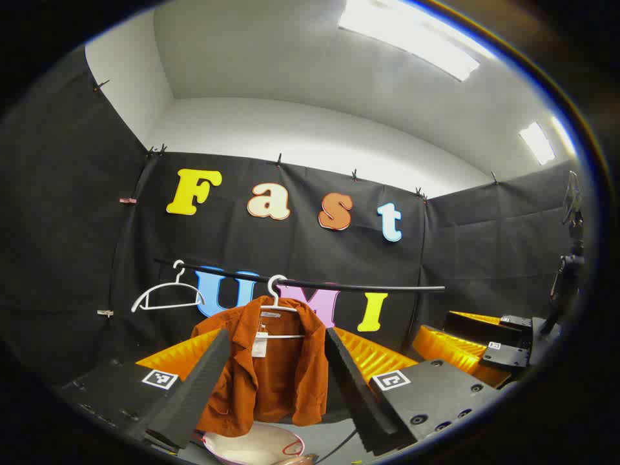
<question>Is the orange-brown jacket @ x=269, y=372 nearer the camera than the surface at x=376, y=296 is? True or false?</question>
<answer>true</answer>
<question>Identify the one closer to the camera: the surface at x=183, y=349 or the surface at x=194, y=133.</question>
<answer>surface at x=183, y=349</answer>
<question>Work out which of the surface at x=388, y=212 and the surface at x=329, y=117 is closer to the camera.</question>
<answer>surface at x=388, y=212</answer>
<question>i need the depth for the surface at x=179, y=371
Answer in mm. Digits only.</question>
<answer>68</answer>
